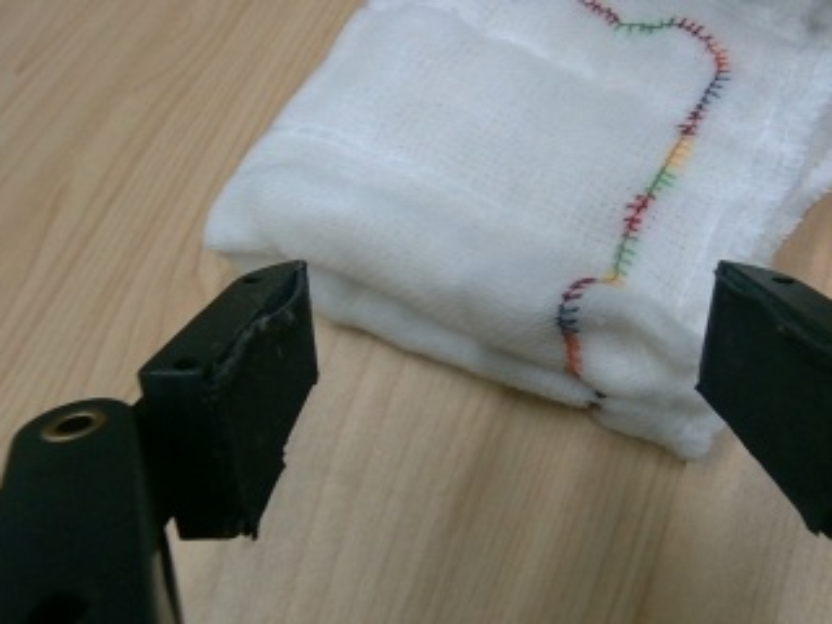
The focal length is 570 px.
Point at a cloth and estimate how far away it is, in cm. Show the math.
Position in the image: (513, 170)
Opposite edges: (329, 58), (782, 234)
Apparent span = sqrt((782 - 329)^2 + (234 - 58)^2) = 486 px
Physical span ≈ 12.5 cm
Distance = focal length * physical span / apparent span = 570 * 12.5 / 486 = 14.7 cm
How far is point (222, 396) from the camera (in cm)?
6.8
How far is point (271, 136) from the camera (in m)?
0.147
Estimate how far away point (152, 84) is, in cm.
21.2
